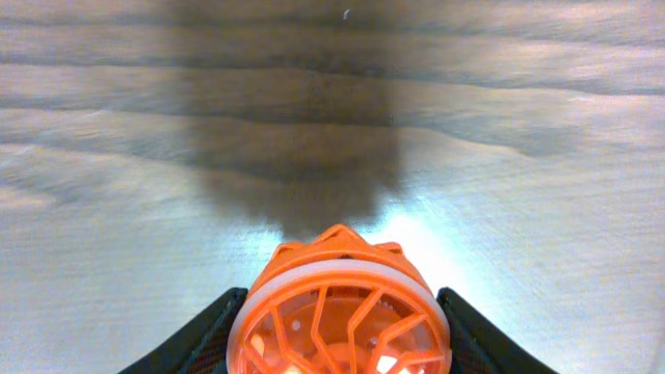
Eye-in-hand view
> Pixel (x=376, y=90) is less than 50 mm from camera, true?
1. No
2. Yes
1.
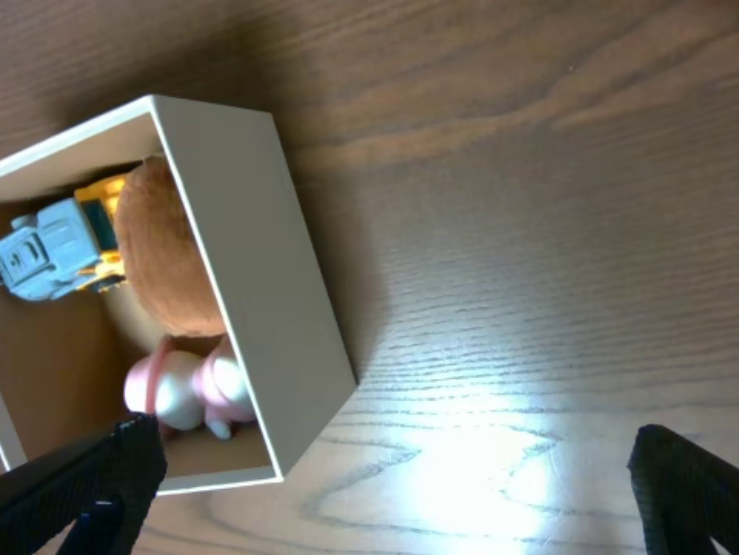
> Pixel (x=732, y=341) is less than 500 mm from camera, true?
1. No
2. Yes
2.
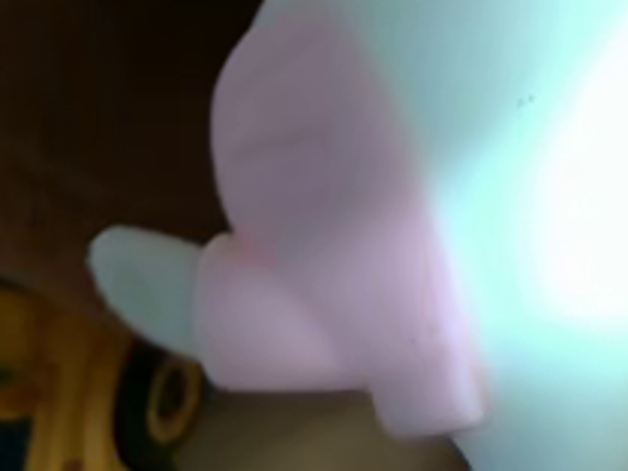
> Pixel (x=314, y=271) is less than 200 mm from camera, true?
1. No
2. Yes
2.
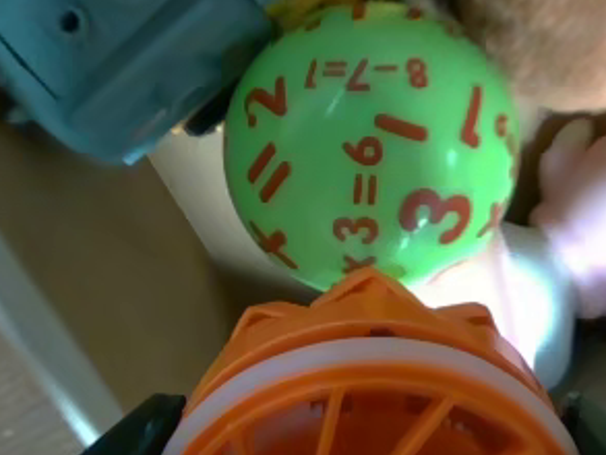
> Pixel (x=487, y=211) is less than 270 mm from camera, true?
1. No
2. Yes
2.
